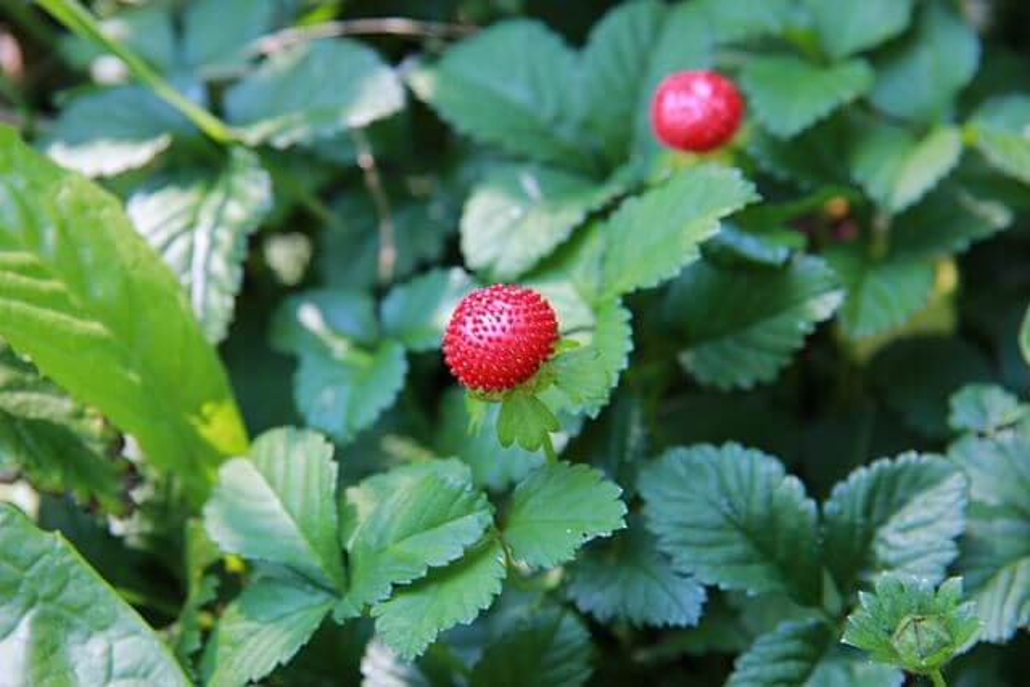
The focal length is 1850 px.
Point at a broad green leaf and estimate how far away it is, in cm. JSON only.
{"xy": [205, 229], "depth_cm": 24.8}
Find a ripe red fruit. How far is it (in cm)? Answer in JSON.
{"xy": [499, 337], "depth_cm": 19.2}
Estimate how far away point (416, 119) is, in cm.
28.7
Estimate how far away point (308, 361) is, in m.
0.24
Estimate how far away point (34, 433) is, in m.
0.22
